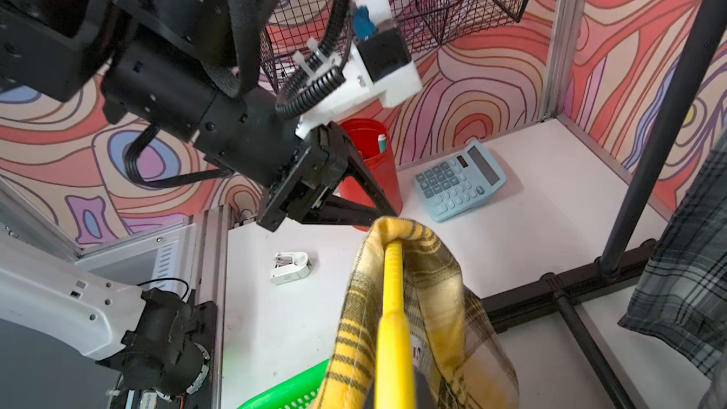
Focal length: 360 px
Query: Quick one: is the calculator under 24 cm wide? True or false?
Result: true
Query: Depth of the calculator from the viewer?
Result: 66.5 cm
